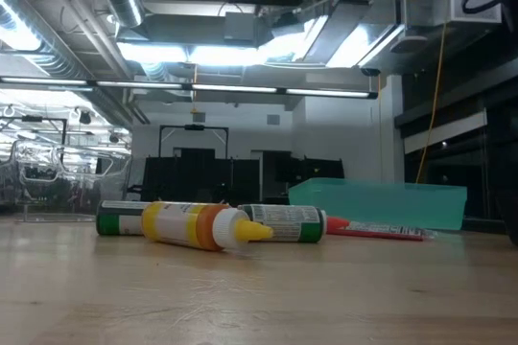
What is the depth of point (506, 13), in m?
0.294
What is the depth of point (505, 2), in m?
0.283
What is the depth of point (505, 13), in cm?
29.8
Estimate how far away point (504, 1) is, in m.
0.293
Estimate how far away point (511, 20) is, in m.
0.291
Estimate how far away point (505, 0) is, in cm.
28.3
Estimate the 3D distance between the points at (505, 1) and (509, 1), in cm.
0.9
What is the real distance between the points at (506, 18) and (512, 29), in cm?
3.4
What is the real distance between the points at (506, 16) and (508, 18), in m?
0.006
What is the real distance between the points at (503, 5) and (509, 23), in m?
0.019
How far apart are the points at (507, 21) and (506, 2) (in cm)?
2.2
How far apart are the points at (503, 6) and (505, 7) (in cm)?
0.6
